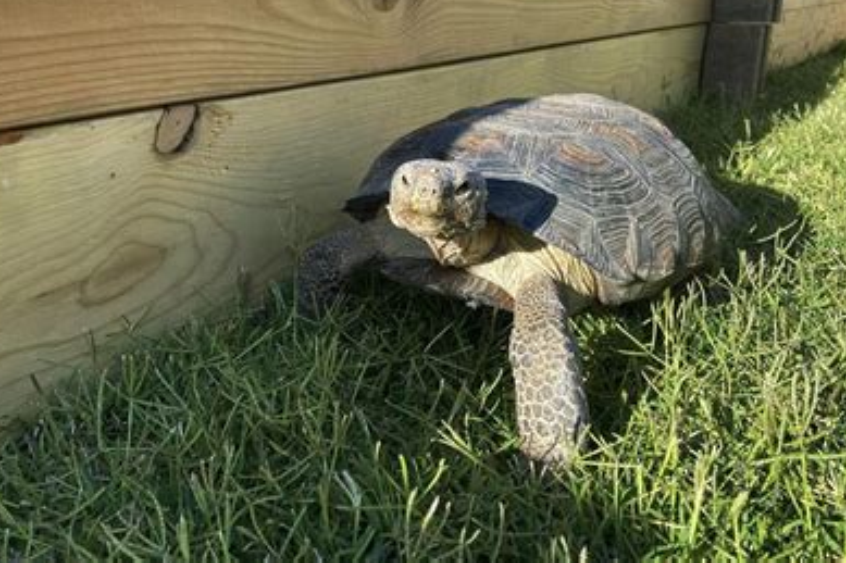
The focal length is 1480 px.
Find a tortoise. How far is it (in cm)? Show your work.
Pixel: (529, 233)
Edges: (303, 255), (738, 216)
Size in pixels = √((738 − 303)² + (255 − 216)²) = 437 px
True size ≈ 26.0 cm
Distance from the camera = focal length × true size ÷ size in pixels = 1480 × 26.0 ÷ 437 = 88.1 cm
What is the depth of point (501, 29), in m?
1.153
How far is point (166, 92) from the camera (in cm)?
83.0
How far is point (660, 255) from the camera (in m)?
0.884
